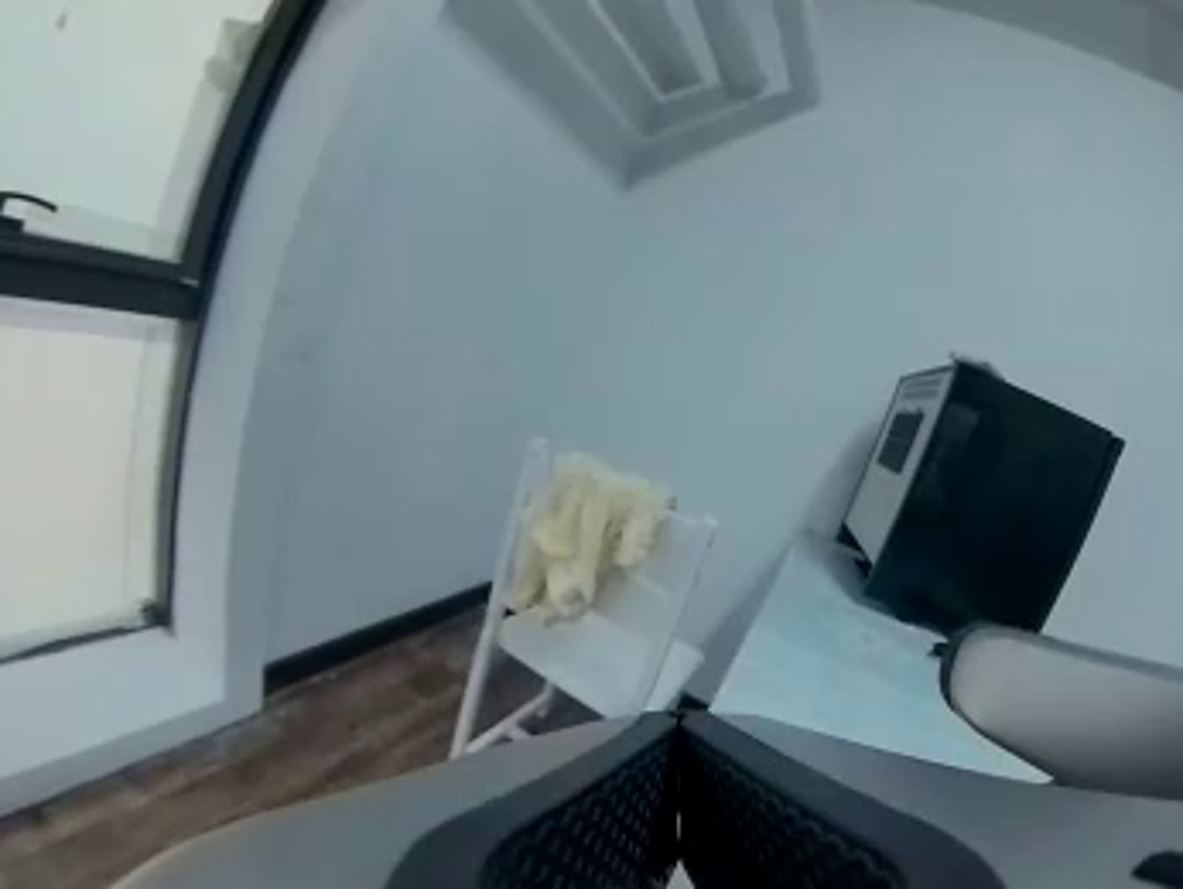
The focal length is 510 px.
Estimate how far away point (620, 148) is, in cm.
153.0
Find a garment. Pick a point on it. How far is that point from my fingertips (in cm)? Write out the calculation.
Where the fingertips would meet: at (708, 694), depth ≈ 11.0 cm
Garment: at (596, 521), depth ≈ 78.3 cm
Forward = object depth - fingertip depth = 78.3 - 11.0 = 67.3 cm
Right of the fingertips ≈ -12.6 cm
Down from the fingertips ≈ 4.5 cm
Straight-line distance = sqrt(forward^2 + right^2 + down^2) = sqrt(67.3^2 + (-12.6)^2 + 4.5^2) = 68.6 cm
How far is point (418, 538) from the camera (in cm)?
140.0
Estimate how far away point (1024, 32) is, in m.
1.19
